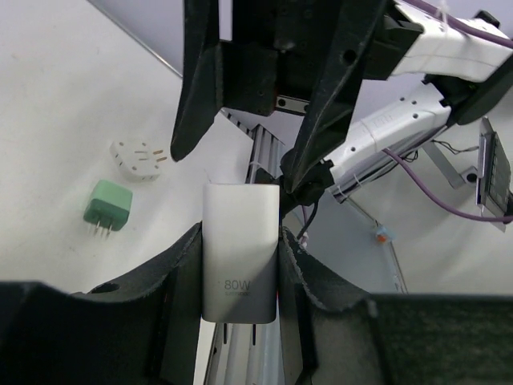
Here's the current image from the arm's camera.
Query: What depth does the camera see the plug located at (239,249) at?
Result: Roughly 12.2 cm.
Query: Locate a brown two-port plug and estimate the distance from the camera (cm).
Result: I can't see the brown two-port plug here.
